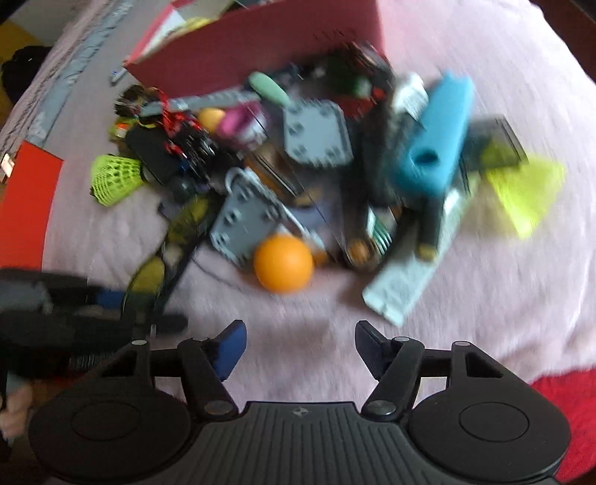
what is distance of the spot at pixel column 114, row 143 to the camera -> I'd estimate 32 cm.
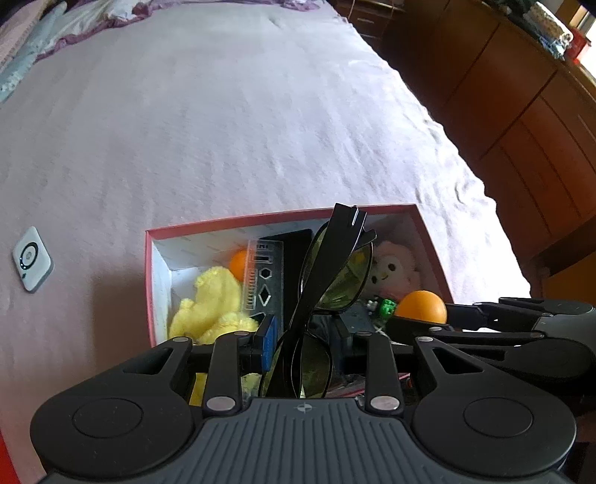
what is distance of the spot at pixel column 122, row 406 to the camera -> I'd estimate 5 cm.
